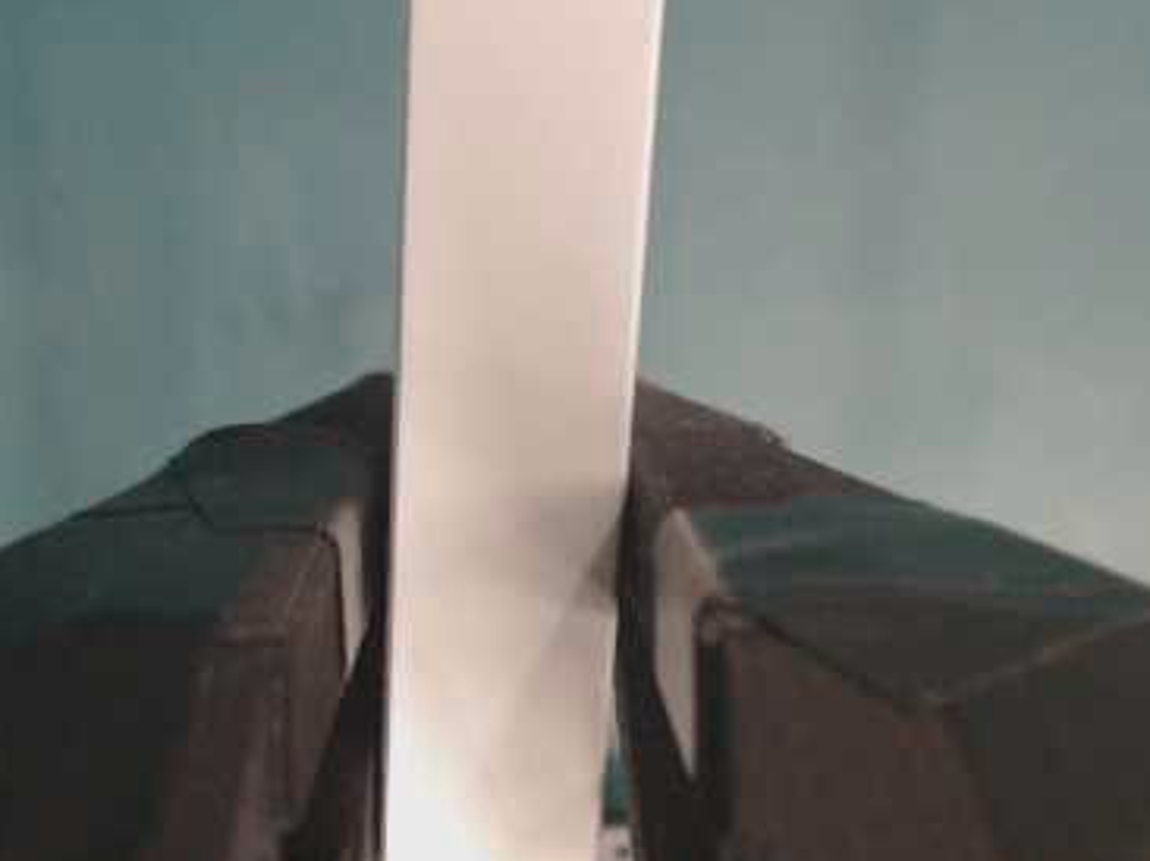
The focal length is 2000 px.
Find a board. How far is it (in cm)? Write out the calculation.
Location: (535, 17)
Edge pixels: (402, 253), (644, 260)
Size in pixels = √((644 − 402)² + (260 − 253)²) = 242 px
True size ≈ 1.5 cm
Distance = focal length × true size / size in pixels = 2000 × 1.5 / 242 = 12.4 cm
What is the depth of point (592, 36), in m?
0.119
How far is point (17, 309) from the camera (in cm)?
47.1
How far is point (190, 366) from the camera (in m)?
0.473
